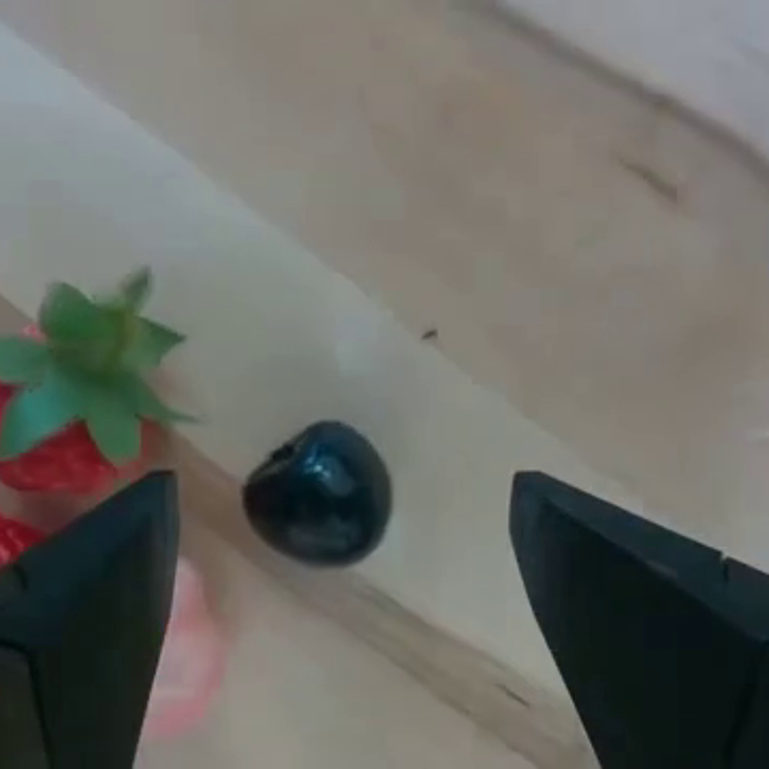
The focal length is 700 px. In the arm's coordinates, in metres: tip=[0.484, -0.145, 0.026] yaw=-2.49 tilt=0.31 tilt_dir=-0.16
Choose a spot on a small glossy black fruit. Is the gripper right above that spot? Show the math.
Small glossy black fruit: at (317, 492)
Spot straight below the gripper: (373, 489)
Error right in the picture ≈ -0.009 m
Error up in the picture ≈ -0.001 m
Picture right, in the arm's axes = (cos(yaw), sin(yaw)) = (cos(-2.49), sin(-2.49)) = (-0.795, -0.606)
Picture up, in the arm's axes = (-sin(yaw), cos(yaw)) = (0.606, -0.795)
Move = error right × picture right + error up × picture up = -0.009 × (-0.795, -0.606) + (-0.001) × (0.606, -0.795) = (0.007, 0.006) m
Target = tip + move = (0.484, -0.145) + (0.007, 0.006) = (0.491, -0.139) m
Length of the move = √(0.007² + 0.006²) = 0.009 m
Lined up (within 0.02 m)? 0.009 < 0.02, so yes
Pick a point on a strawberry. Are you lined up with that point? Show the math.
Strawberry: at (67, 409)
Spot straight below the gripper: (373, 489)
Error right in the picture ≈ -0.048 m
Error up in the picture ≈ 0.014 m
Picture right, in the arm's axes = (cos(yaw), sin(yaw)) = (cos(-2.49), sin(-2.49)) = (-0.795, -0.606)
Picture up, in the arm's axes = (-sin(yaw), cos(yaw)) = (0.606, -0.795)
Move = error right × picture right + error up × picture up = -0.048 × (-0.795, -0.606) + 0.014 × (0.606, -0.795) = (0.047, 0.018) m
Target = tip + move = (0.484, -0.145) + (0.047, 0.018) = (0.531, -0.127) m
Length of the move = √(0.047² + 0.018²) = 0.050 m
Lined up (within 0.02 m)? 0.050 ≥ 0.02, so no
